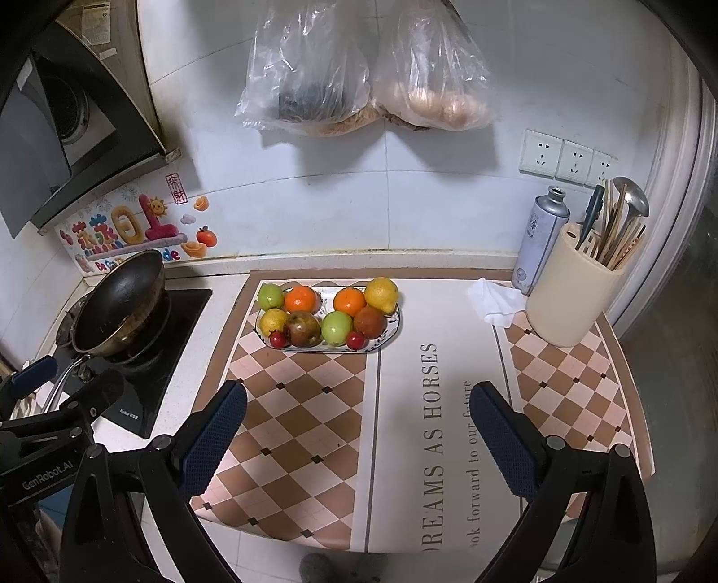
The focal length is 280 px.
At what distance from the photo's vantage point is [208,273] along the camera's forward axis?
26.83 inches

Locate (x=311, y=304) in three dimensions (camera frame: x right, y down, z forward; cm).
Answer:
(-8.7, -0.2, 52.2)

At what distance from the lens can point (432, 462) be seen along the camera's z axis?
345mm

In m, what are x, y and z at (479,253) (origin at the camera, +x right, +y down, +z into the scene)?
(0.280, -0.118, 0.585)

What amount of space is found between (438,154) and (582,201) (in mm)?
354

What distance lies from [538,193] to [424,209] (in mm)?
255

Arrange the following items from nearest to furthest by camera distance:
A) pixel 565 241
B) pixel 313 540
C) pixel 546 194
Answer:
pixel 313 540, pixel 565 241, pixel 546 194

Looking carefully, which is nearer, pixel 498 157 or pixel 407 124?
pixel 407 124

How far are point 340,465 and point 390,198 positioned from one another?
0.480 metres

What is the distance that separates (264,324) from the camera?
0.480 meters

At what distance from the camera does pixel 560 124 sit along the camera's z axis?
1.079 feet

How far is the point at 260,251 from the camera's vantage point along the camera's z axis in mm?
639

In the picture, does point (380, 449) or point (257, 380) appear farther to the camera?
point (257, 380)

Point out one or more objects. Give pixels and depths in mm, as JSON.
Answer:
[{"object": "crumpled tissue", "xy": [496, 301], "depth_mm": 523}, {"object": "white oblong plate", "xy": [395, 330], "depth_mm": 481}, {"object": "checkered mat", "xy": [296, 417], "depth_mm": 413}, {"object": "spray can", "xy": [541, 240], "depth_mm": 444}, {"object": "lemon", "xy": [382, 294], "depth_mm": 482}, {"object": "beige utensil holder", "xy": [572, 292], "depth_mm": 365}]

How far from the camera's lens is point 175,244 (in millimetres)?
624

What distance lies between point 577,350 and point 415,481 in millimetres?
415

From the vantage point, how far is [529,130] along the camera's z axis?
0.357 meters

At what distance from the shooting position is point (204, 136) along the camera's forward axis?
411mm
